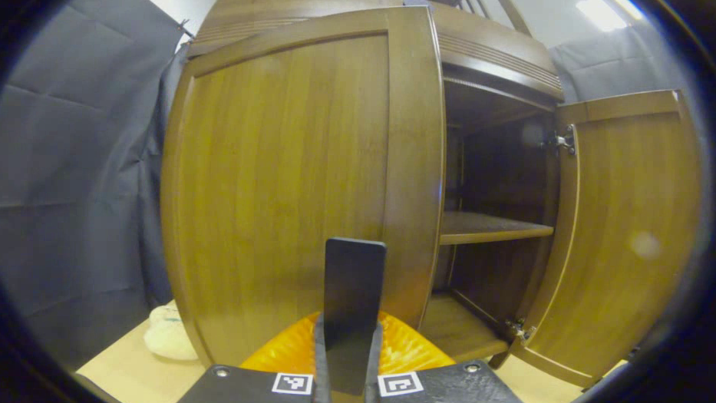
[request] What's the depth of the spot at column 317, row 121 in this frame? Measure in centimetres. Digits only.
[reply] 14.1
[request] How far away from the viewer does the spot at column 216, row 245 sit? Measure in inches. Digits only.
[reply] 6.5
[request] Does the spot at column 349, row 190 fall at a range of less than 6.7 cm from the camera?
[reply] No
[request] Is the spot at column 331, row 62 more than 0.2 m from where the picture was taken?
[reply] No
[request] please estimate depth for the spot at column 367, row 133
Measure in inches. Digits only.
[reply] 5.3
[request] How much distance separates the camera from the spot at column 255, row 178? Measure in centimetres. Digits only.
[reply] 15.3
